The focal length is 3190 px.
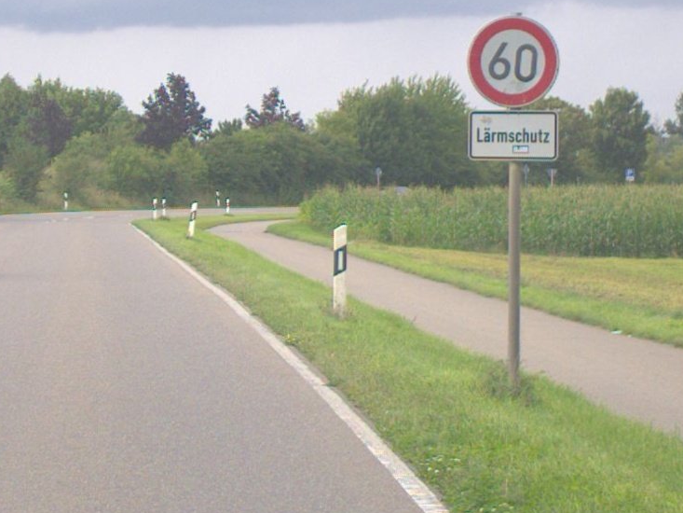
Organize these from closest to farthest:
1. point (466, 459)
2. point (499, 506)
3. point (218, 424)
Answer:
point (499, 506) → point (466, 459) → point (218, 424)

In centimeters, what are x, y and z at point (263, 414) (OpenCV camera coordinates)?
(-47, 94, 1909)

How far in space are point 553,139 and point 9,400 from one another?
398 cm

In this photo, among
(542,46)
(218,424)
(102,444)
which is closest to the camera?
(102,444)

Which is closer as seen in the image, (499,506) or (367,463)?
(499,506)

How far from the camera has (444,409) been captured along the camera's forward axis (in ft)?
61.8

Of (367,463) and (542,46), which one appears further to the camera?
(542,46)

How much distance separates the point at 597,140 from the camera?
2093cm

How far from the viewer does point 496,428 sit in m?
17.3

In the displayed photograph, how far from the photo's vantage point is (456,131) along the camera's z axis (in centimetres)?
2107

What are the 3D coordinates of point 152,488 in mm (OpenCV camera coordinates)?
(-877, 1069, 14819)

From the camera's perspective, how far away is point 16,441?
17091 millimetres

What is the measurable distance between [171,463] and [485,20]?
5669mm

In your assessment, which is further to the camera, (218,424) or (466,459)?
(218,424)

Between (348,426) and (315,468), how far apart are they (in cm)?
249

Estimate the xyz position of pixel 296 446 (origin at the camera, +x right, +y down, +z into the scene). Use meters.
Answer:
(-0.24, 1.00, 17.03)

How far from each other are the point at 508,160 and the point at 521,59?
2.21 ft

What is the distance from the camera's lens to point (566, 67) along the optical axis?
2098 centimetres

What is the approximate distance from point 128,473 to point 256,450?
4.57 feet

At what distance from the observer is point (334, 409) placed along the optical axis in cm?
1957

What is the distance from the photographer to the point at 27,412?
19.0 meters

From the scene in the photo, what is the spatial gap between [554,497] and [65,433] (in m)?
4.37

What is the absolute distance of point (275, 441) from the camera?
17419 mm
